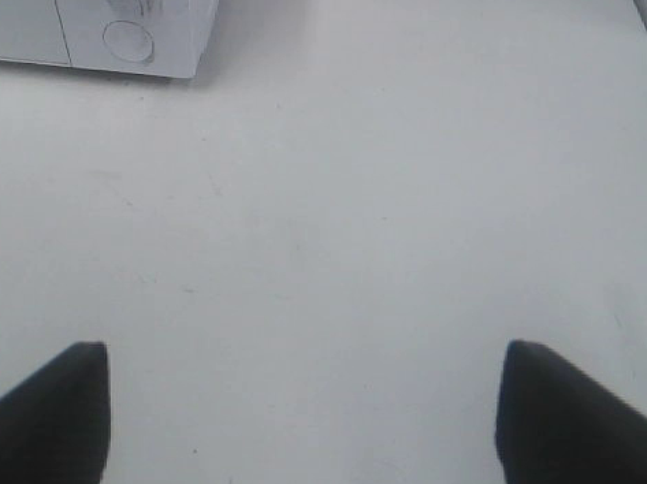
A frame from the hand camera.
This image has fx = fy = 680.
approach-axis distance from the jaw tips to the round button at (126, 40) (inches) = 16.0
left-right and up-down from the gripper axis to the round button at (126, 40) (inches; use signs: + is right and up) = [-4.8, 0.5]
